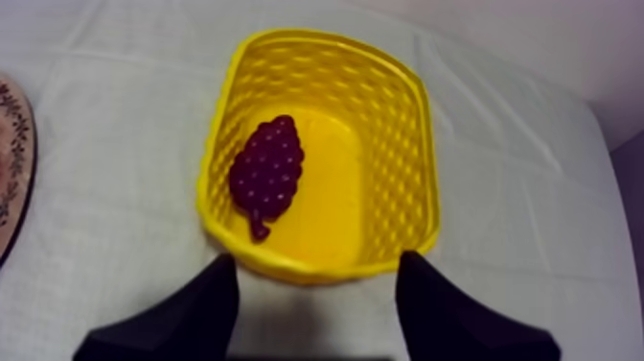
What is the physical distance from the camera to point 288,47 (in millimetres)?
323

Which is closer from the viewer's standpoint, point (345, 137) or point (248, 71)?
point (248, 71)

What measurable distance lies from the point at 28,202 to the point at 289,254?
0.890 feet

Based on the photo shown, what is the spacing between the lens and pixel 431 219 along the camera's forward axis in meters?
0.280

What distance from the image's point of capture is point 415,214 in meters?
0.303

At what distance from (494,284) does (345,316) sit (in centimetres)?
18.1

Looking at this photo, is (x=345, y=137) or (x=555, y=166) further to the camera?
(x=555, y=166)

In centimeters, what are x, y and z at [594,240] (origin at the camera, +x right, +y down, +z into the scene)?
(40.2, 9.0, 46.3)

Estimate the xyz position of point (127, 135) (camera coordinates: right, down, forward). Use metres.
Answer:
(-0.207, -0.047, 0.336)

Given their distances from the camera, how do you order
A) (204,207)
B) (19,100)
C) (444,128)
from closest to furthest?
(204,207) → (19,100) → (444,128)

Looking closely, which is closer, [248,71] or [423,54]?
[248,71]

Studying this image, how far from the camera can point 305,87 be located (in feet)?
1.227

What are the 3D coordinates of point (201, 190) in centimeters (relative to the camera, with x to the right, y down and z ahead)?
(-7.9, 0.5, 21.8)

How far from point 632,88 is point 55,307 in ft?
3.189

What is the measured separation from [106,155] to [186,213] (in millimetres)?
106

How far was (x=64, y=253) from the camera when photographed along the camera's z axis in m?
0.274

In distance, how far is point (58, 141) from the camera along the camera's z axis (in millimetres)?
310

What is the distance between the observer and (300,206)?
36.0 cm

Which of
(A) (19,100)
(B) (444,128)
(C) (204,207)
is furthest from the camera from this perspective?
(B) (444,128)

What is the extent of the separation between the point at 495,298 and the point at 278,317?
0.242 m

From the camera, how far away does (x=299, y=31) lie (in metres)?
0.309

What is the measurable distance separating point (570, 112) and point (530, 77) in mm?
103

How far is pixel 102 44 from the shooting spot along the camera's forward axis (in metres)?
0.365
